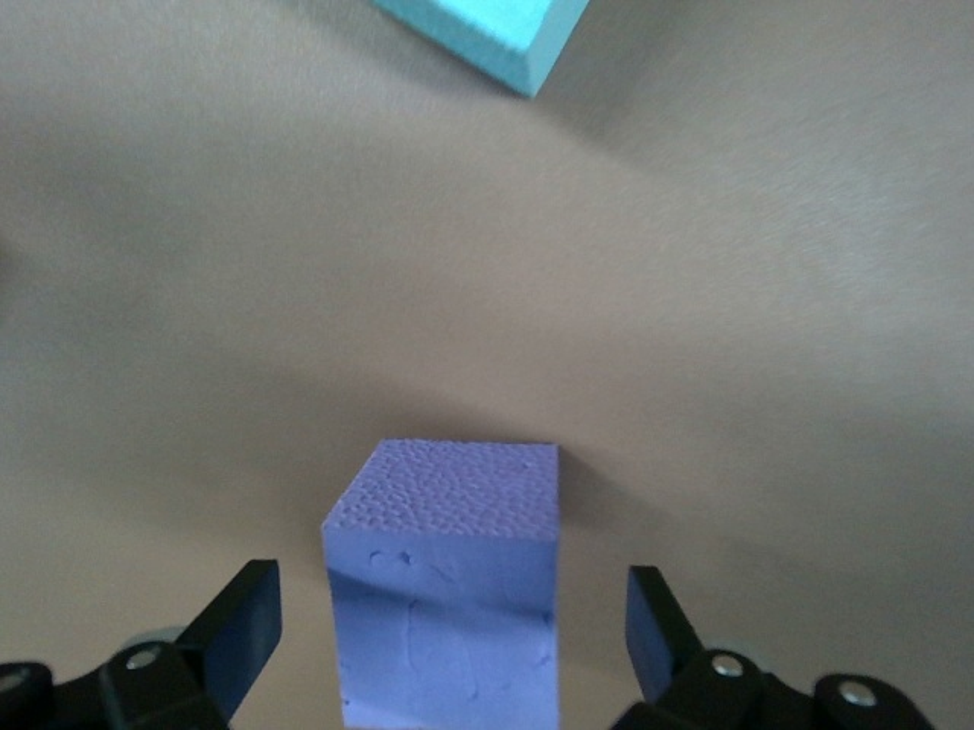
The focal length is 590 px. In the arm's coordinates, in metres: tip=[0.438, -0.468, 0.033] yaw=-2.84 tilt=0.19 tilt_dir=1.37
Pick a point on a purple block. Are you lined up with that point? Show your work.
Purple block: pixel (442, 536)
Going straight down, the gripper lands at: (454, 594)
Offset right in the image ≈ 0.001 m
Offset up in the image ≈ 0.029 m
Image right, in the arm's axes = (cos(yaw), sin(yaw)) = (cos(-2.84), sin(-2.84)) = (-0.955, -0.297)
Image up, in the arm's axes = (-sin(yaw), cos(yaw)) = (0.297, -0.955)
Move = offset right · image right + offset up · image up = 0.001 · (-0.955, -0.297) + 0.029 · (0.297, -0.955) = (0.008, -0.028) m
Goal = tip + move = (0.438, -0.468) + (0.008, -0.028) = (0.446, -0.496) m
Distance to move = √(0.008² + (-0.028)²) = 0.029 m
Lined up (within 0.02 m)? 0.029 ≥ 0.02, so no
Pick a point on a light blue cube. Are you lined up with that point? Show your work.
Light blue cube: pixel (512, 38)
Going straight down, the gripper lands at: (454, 594)
Offset right in the image ≈ 0.018 m
Offset up in the image ≈ 0.134 m
Image right, in the arm's axes = (cos(yaw), sin(yaw)) = (cos(-2.84), sin(-2.84)) = (-0.955, -0.297)
Image up, in the arm's axes = (-sin(yaw), cos(yaw)) = (0.297, -0.955)
Move = offset right · image right + offset up · image up = 0.018 · (-0.955, -0.297) + 0.134 · (0.297, -0.955) = (0.023, -0.133) m
Goal = tip + move = (0.438, -0.468) + (0.023, -0.133) = (0.461, -0.601) m
Distance to move = √(0.023² + (-0.133)²) = 0.135 m
Lined up (within 0.02 m)? 0.135 ≥ 0.02, so no
